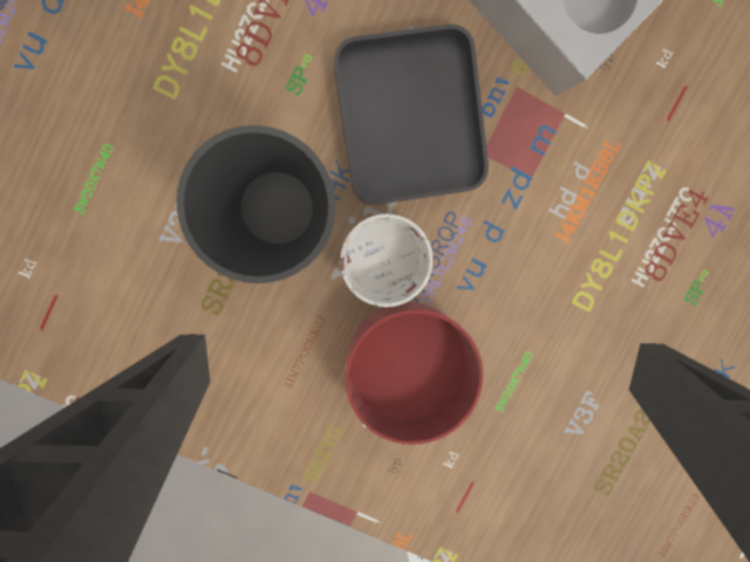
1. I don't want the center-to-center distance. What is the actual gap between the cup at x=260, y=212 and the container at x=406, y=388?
5.4 centimetres.
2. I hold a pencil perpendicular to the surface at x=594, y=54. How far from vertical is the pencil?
0°.
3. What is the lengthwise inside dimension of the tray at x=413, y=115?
8.5 centimetres.
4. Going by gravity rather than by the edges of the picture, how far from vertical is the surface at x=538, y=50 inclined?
0°.
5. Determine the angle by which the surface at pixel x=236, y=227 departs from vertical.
7°.
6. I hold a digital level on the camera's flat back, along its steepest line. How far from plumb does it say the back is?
82°.
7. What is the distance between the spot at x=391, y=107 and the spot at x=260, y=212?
9.6 centimetres.
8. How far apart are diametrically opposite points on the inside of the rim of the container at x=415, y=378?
7.2 centimetres.
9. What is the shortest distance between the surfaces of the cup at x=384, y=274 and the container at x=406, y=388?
0.4 centimetres.
